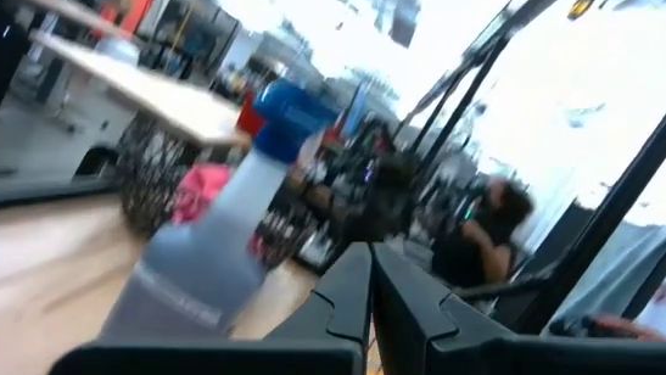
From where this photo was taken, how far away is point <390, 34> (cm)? approx. 469.7cm
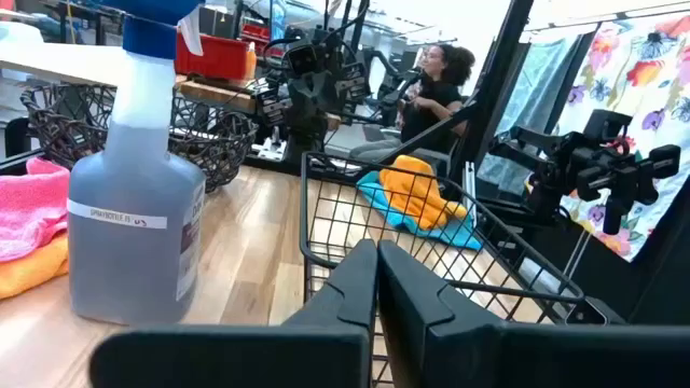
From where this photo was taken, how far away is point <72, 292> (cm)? approx. 28.3cm
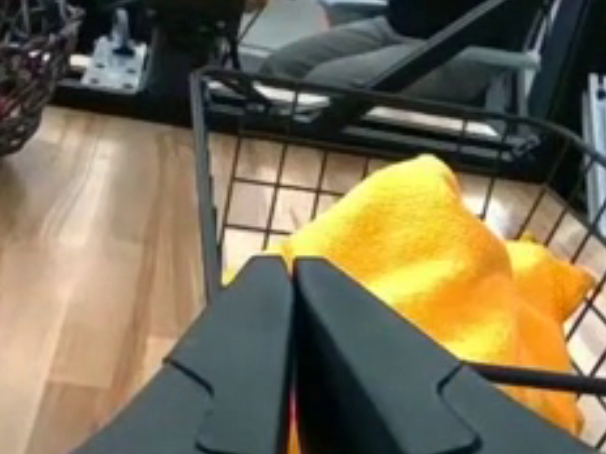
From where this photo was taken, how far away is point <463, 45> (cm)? approx. 76.8cm
